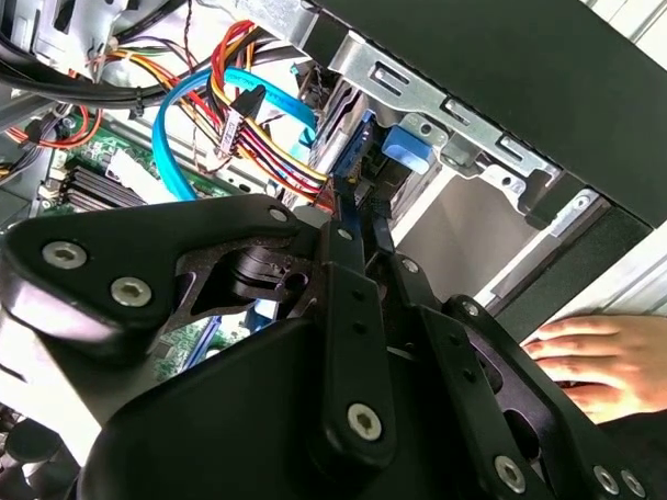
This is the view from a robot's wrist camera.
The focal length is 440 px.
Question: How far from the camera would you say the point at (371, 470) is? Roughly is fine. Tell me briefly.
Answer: The depth of the point at (371, 470) is 0.06 m.

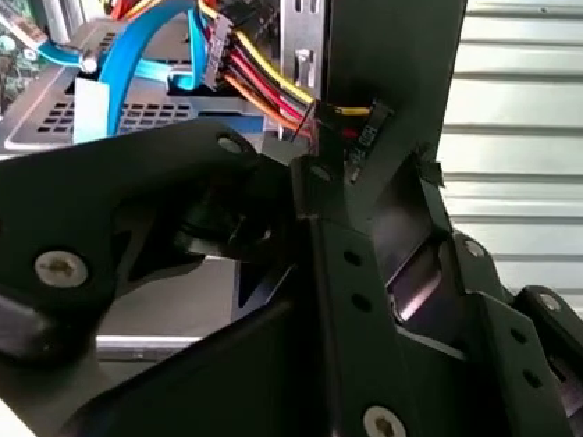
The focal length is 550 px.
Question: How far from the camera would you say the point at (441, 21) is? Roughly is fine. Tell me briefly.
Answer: The depth of the point at (441, 21) is 0.14 m.

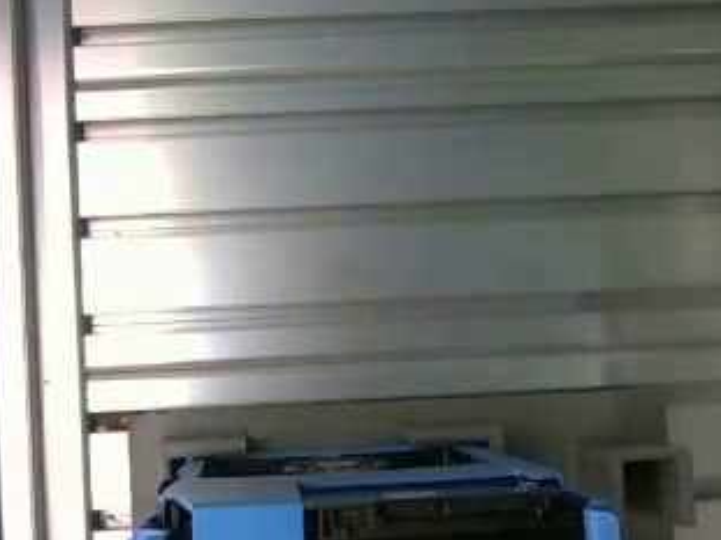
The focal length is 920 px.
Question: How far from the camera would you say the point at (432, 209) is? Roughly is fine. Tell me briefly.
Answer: The depth of the point at (432, 209) is 0.38 m.

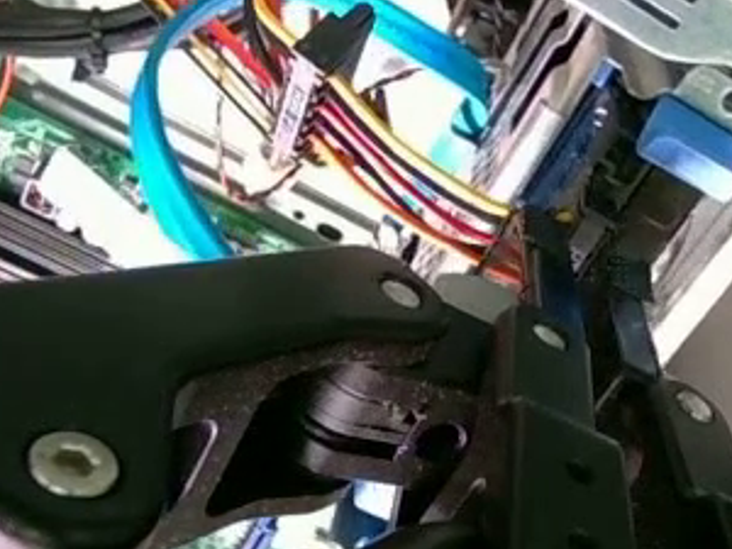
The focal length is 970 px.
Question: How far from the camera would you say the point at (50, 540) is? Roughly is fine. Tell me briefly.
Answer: The depth of the point at (50, 540) is 0.07 m.

